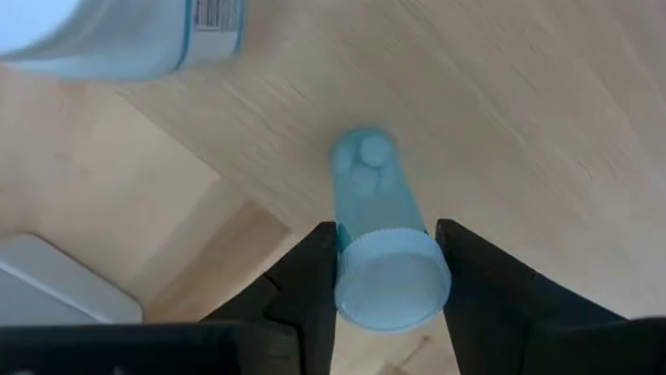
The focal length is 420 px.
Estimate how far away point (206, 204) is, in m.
0.20
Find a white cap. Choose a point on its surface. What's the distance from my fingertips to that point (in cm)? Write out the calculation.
Where the fingertips would meet: pixel (384, 242), depth ≈ 11.0 cm
White cap: pixel (394, 272), depth ≈ 8.5 cm
Ahead = object depth - fingertip depth = 8.5 - 11.0 = -2.5 cm
Right of the fingertips ≈ 0.0 cm
Down from the fingertips ≈ 0.2 cm
Distance = √(ahead² + right² + down²) = √((-2.5)² + 0.0² + 0.2²) = 2.5 cm
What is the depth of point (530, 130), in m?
0.14
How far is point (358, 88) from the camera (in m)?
0.14
